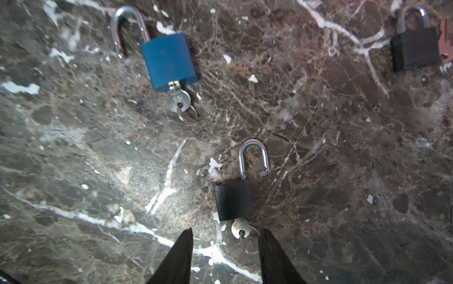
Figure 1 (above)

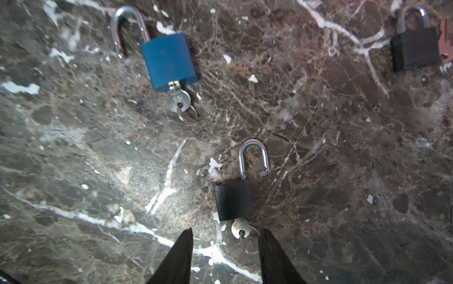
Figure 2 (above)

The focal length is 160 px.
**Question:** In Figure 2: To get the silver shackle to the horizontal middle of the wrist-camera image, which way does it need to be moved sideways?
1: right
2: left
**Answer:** 2: left

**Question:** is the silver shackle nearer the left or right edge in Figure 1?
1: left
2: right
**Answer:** 2: right

